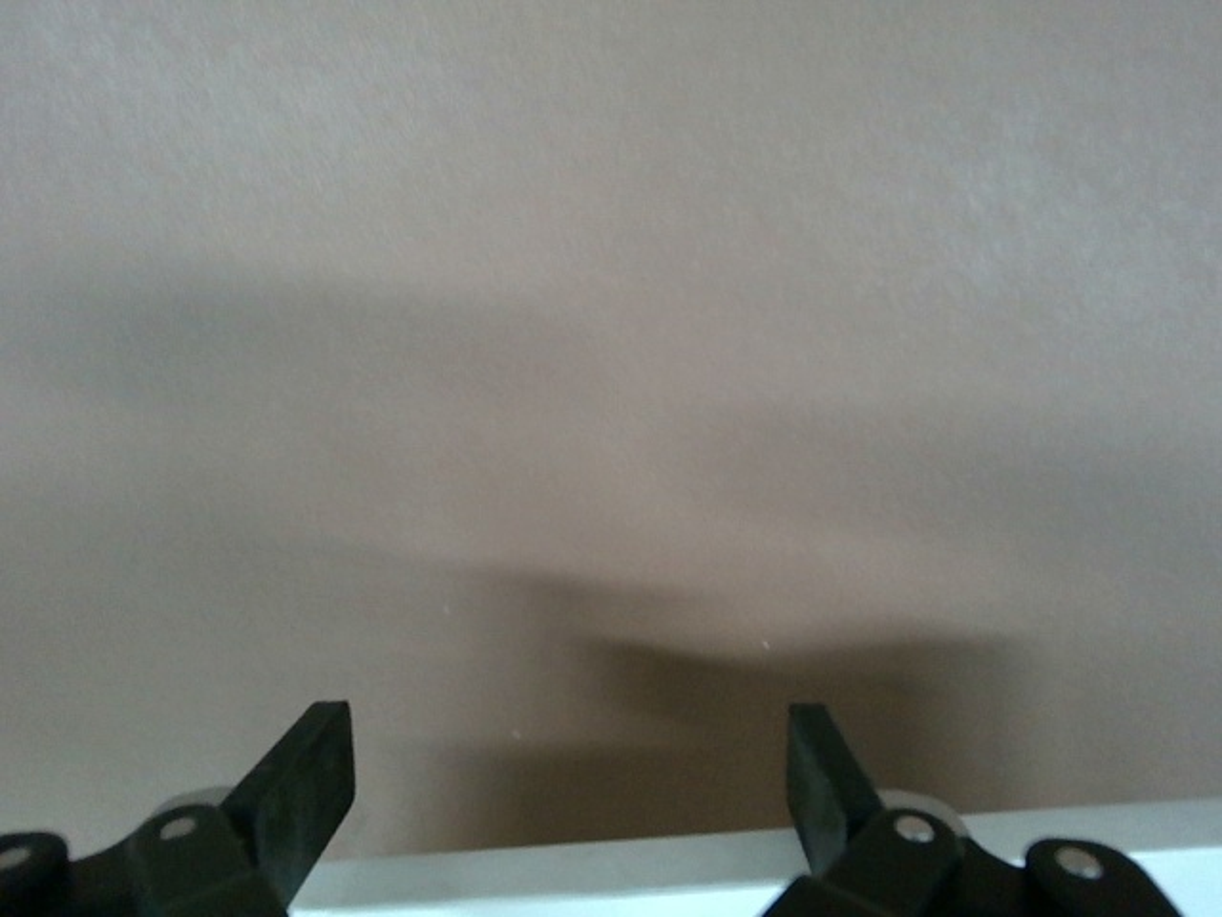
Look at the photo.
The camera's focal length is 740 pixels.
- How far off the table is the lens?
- ~0.199 metres
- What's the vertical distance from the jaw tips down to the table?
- ~0.056 metres
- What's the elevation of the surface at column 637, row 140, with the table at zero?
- ~0.000 metres
